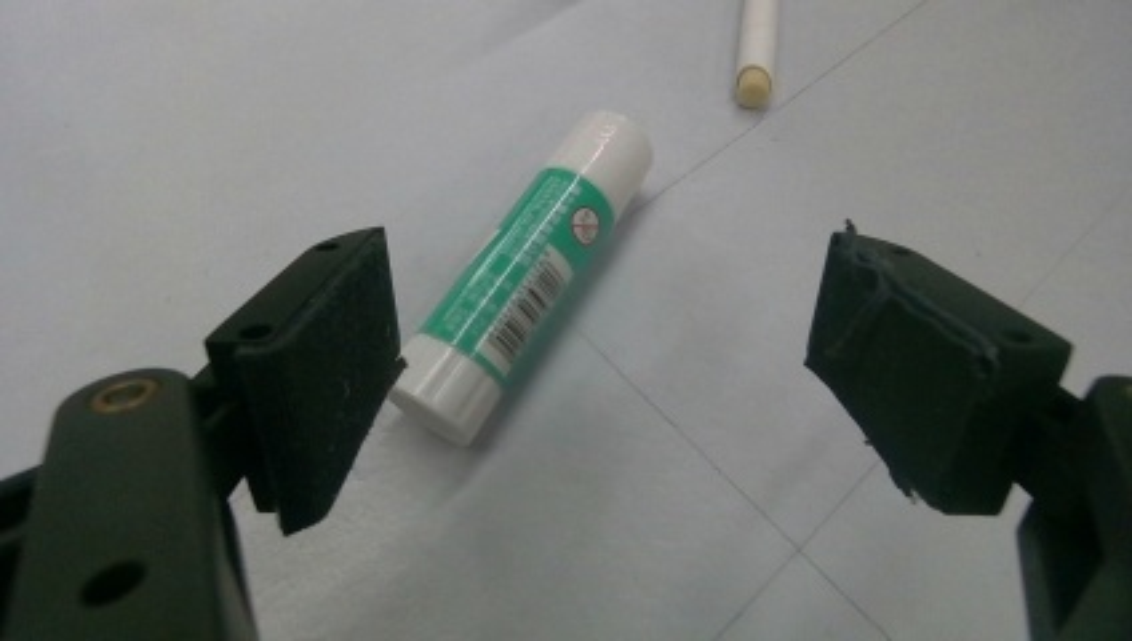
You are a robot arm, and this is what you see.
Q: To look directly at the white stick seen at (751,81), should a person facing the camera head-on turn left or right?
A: left
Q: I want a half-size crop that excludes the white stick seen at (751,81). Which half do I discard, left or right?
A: right
